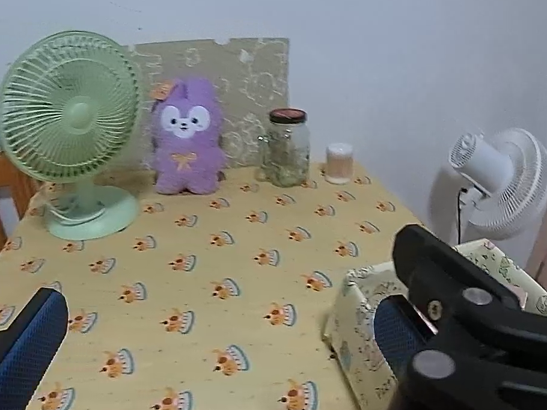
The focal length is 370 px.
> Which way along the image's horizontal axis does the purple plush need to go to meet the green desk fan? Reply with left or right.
left
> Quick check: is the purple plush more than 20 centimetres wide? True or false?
false
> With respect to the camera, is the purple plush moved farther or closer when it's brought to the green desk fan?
closer
